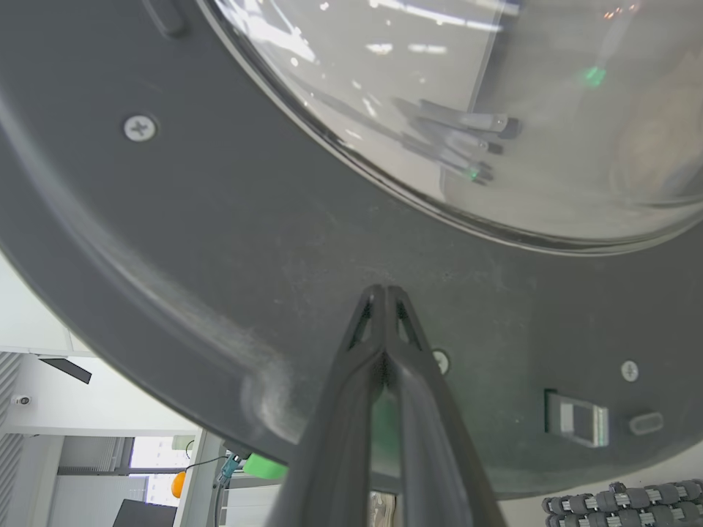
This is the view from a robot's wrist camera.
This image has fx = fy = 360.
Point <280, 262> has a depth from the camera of ten centimetres.
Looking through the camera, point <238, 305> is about ten centimetres away.
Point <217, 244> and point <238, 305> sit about two centimetres from each other.
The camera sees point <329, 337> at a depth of ten centimetres.
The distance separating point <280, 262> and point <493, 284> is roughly seven centimetres.
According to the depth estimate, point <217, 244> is ten centimetres from the camera.
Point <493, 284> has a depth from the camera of twelve centimetres.
